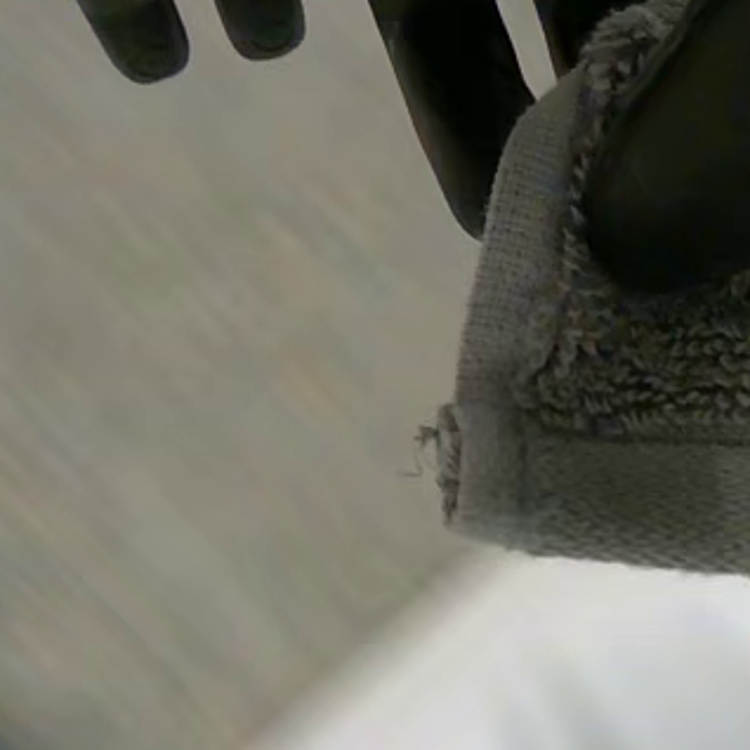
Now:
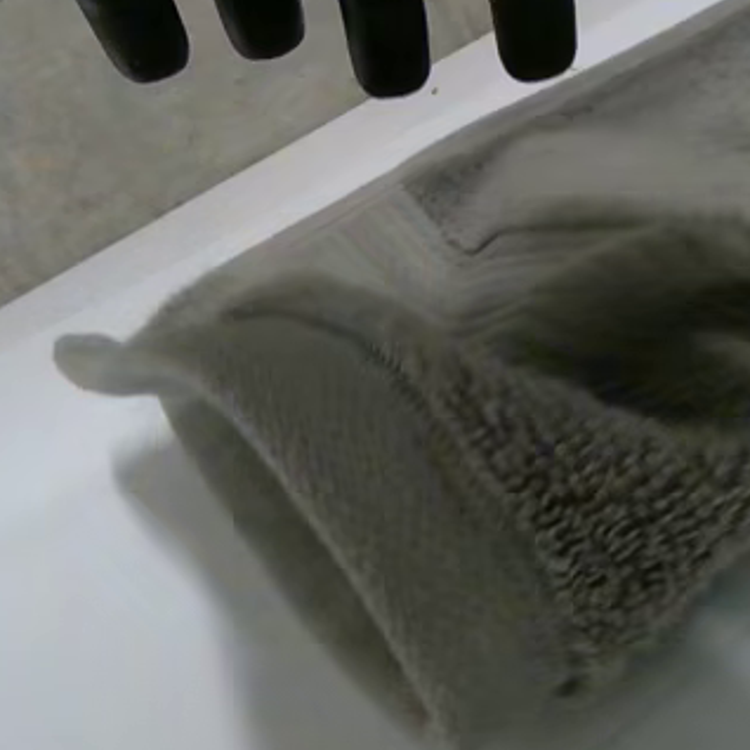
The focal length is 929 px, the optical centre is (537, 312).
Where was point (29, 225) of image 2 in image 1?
[448, 541]
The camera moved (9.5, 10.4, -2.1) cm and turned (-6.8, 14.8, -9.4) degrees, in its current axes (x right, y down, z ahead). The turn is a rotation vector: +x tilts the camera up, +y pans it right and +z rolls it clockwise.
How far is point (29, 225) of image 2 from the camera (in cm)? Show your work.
Match in image 1: (448, 541)
Lens distortion: small
Corrected for the turn = (448, 541) rotated by (6.8, -14.8, 9.4) degrees = (170, 399)
Disparity in y = 399 - 225 = 174 px
Pixels from centre = 399 - 312 = 87 px
Depth = (focal length * move down - pixels from centre * move ahead) / disparity = (929 * 10.4 - 87 * (-2.1)) / 174 = (9661.6 - (-182.7)) / 174 = 9844.3 / 174 = 56.6 cm
